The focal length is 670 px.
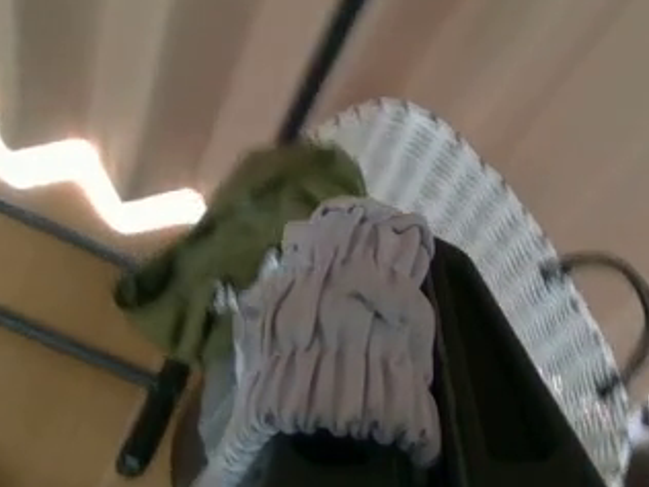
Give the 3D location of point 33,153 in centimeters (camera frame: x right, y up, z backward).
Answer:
(-41.3, 12.8, -97.7)

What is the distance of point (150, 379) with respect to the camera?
0.854m

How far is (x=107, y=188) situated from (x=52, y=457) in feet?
1.289

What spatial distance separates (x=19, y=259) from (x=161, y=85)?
29.7 cm

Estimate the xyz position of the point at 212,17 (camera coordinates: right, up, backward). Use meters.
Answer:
(-0.133, 0.269, -0.822)

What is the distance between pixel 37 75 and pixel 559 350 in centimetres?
74.6

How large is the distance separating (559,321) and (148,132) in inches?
24.87

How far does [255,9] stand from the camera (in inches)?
31.59

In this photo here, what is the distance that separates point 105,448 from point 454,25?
65.0 centimetres

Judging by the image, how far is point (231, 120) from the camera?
37.35 inches

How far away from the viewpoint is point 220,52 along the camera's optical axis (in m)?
0.861

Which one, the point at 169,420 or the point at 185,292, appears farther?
the point at 169,420

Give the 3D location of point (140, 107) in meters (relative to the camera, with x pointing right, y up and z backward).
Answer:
(-0.256, 0.189, -0.961)

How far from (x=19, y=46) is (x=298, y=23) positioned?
37.1 centimetres

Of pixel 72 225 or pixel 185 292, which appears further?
pixel 72 225

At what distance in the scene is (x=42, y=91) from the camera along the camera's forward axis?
93.8 centimetres

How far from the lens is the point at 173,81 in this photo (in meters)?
0.913

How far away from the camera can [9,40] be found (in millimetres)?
884

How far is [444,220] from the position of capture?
2.494ft

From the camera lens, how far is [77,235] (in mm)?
934
